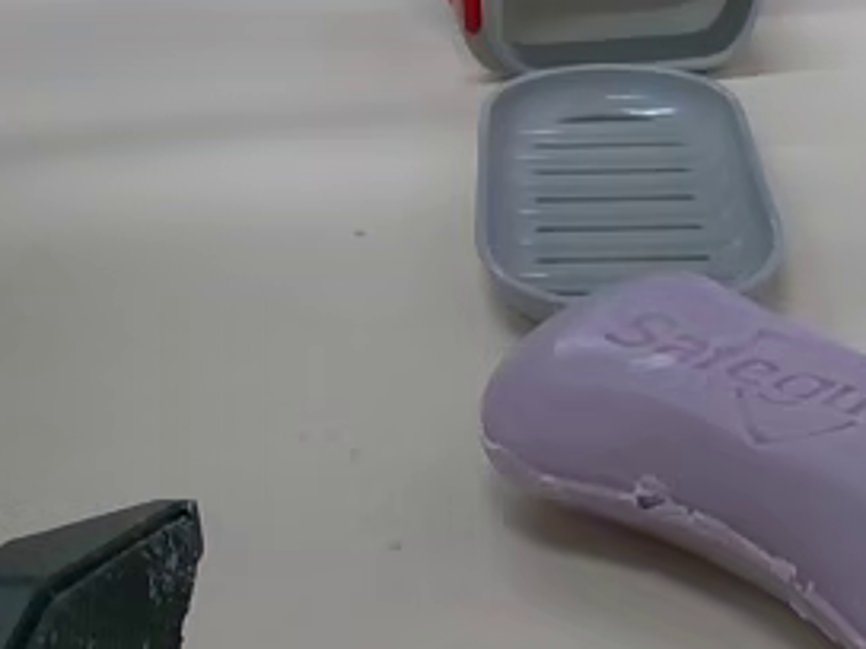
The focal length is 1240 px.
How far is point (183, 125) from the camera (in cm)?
28.7
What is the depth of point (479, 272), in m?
0.237
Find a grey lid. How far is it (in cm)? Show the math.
Pixel: (619, 170)
Endpoints: (480, 201), (758, 167)
Size in the image = √((758 - 480)² + (201 - 167)²) = 280 px
Physical size ≈ 5.6 cm
Depth = focal length · physical size / size in the image = 1240 · 5.6 / 280 = 24.8 cm
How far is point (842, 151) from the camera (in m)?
0.265
